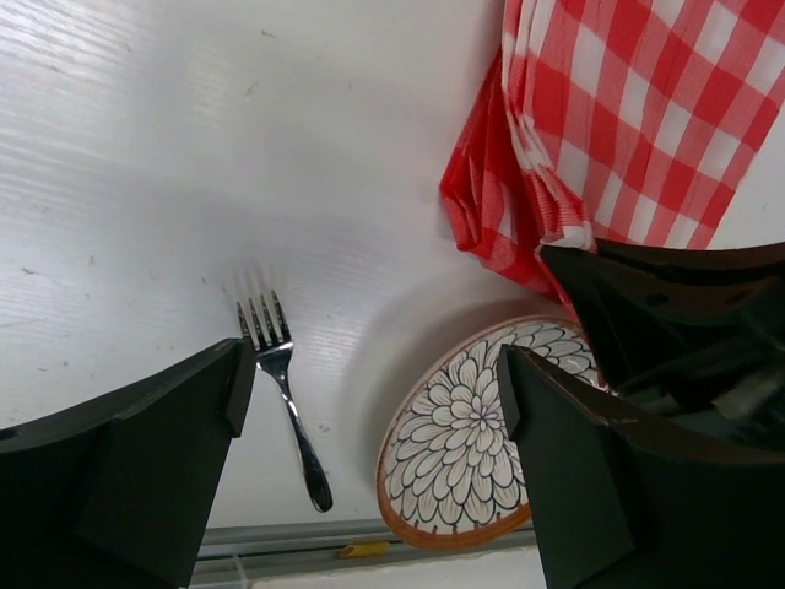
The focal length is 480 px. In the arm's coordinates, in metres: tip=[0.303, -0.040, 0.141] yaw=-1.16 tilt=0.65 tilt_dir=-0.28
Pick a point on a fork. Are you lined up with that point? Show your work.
Fork: pixel (274, 349)
Where the gripper would land if lowered straight down: (275, 241)
Offset right in the picture ≈ -0.006 m
Offset up in the picture ≈ -0.065 m
Picture right, in the arm's axes = (cos(yaw), sin(yaw)) = (cos(-1.16), sin(-1.16)) = (0.399, -0.917)
Picture up, in the arm's axes = (-sin(yaw), cos(yaw)) = (0.917, 0.399)
Move = offset right × picture right + offset up × picture up = -0.006 × (0.399, -0.917) + (-0.065) × (0.917, 0.399) = (-0.062, -0.020) m
Target = tip + move = (0.303, -0.040) + (-0.062, -0.020) = (0.241, -0.060) m
Distance to move = √((-0.062)² + (-0.020)²) = 0.065 m
Lined up (within 0.02 m)? 0.065 ≥ 0.02, so no
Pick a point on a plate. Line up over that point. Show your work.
Plate: pixel (450, 487)
Where the gripper would land if lowered straight down: (275, 241)
Offset right in the picture ≈ 0.121 m
Offset up in the picture ≈ -0.218 m
Picture right, in the arm's axes = (cos(yaw), sin(yaw)) = (cos(-1.16), sin(-1.16)) = (0.399, -0.917)
Picture up, in the arm's axes = (-sin(yaw), cos(yaw)) = (0.917, 0.399)
Move = offset right × picture right + offset up × picture up = 0.121 × (0.399, -0.917) + (-0.218) × (0.917, 0.399) = (-0.152, -0.198) m
Target = tip + move = (0.303, -0.040) + (-0.152, -0.198) = (0.151, -0.238) m
Distance to move = √((-0.152)² + (-0.198)²) = 0.250 m
Lined up to begin with (within 0.02 m)? 0.250 ≥ 0.02, so no
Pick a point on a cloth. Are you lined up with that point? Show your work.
Cloth: pixel (622, 115)
Where the gripper would land if lowered straight down: (275, 241)
Offset right in the picture ≈ 0.225 m
Offset up in the picture ≈ 0.062 m
Picture right, in the arm's axes = (cos(yaw), sin(yaw)) = (cos(-1.16), sin(-1.16)) = (0.399, -0.917)
Picture up, in the arm's axes = (-sin(yaw), cos(yaw)) = (0.917, 0.399)
Move = offset right × picture right + offset up × picture up = 0.225 × (0.399, -0.917) + 0.062 × (0.917, 0.399) = (0.147, -0.182) m
Target = tip + move = (0.303, -0.040) + (0.147, -0.182) = (0.450, -0.222) m
Distance to move = √(0.147² + (-0.182)²) = 0.234 m
Lined up (within 0.02 m)? 0.234 ≥ 0.02, so no
